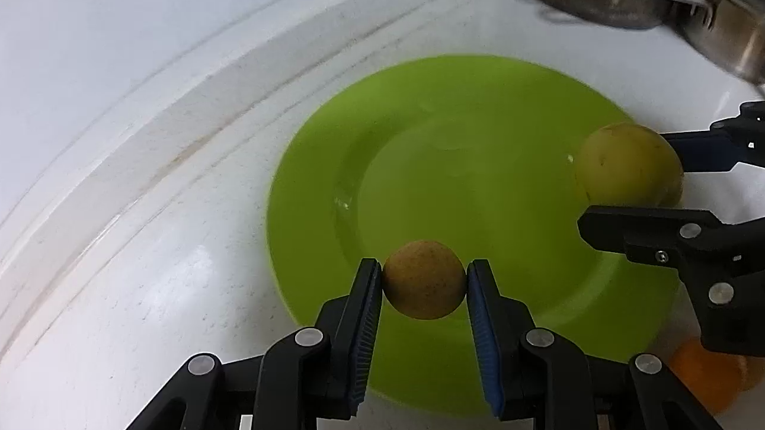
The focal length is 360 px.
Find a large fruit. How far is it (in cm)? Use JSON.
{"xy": [628, 163], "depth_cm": 11.8}
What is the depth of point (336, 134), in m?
0.21
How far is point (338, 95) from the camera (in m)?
0.22
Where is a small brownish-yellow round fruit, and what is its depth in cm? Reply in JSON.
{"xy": [424, 279], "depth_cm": 11.0}
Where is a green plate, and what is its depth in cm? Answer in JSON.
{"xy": [428, 154], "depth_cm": 20.9}
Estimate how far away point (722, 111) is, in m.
0.24
